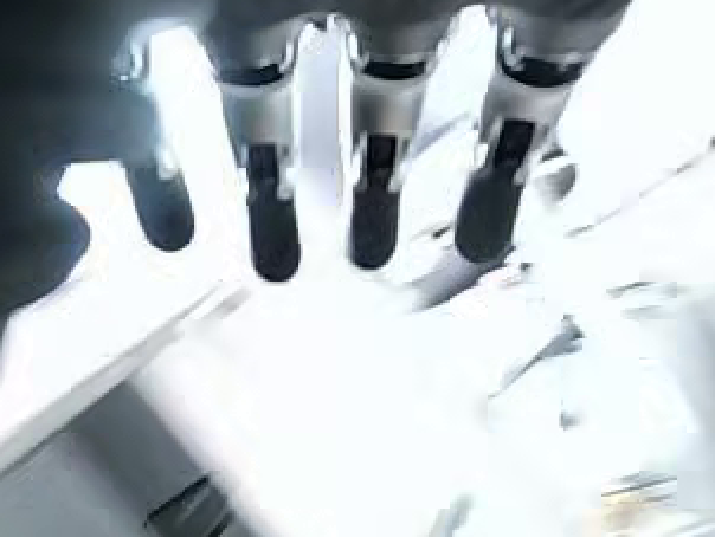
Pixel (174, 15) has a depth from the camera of 2.6 in.
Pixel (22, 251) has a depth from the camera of 2.5 in.
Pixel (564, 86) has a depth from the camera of 4.7 in.
